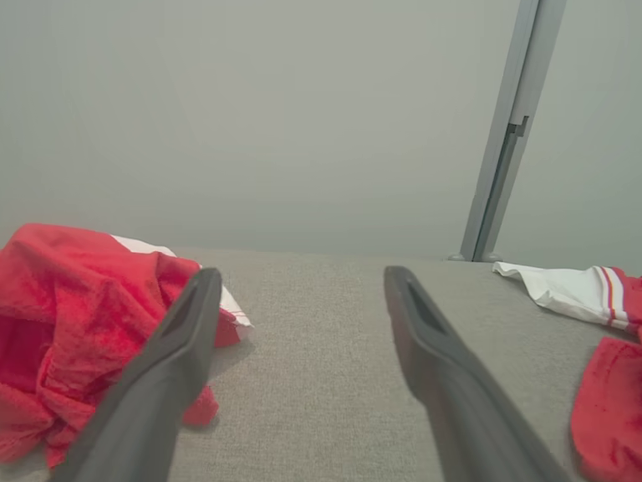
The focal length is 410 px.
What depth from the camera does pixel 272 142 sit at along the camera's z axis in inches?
26.70

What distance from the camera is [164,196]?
0.703 metres

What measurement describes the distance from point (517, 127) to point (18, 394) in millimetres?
749

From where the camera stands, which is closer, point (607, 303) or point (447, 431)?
point (447, 431)

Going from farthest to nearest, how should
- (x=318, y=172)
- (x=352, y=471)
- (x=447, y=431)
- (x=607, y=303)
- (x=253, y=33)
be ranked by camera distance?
(x=318, y=172)
(x=253, y=33)
(x=607, y=303)
(x=352, y=471)
(x=447, y=431)

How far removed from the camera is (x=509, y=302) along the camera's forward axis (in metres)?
0.391

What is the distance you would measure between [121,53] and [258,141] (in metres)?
0.239

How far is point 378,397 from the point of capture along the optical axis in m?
0.266

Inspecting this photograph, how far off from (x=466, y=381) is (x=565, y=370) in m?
0.289

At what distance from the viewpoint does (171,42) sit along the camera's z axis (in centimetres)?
60.6

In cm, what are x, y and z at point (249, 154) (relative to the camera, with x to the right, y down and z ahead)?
(-11.9, -14.3, 68.3)

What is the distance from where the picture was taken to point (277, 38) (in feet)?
2.018

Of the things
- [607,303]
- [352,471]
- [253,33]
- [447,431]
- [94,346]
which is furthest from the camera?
[253,33]

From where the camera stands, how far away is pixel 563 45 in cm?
64.8

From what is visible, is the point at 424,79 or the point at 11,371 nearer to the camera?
the point at 11,371

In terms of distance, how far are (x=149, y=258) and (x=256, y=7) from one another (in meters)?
0.494

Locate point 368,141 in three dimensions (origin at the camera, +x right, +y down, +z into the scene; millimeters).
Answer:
(77, -163, 687)

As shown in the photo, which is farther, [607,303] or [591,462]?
[607,303]

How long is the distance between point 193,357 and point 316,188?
0.648m

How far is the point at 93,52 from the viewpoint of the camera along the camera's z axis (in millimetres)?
602

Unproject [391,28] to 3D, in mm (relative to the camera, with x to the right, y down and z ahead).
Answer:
(105, -316, 618)

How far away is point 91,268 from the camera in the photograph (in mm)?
218

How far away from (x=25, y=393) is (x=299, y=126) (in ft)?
1.803
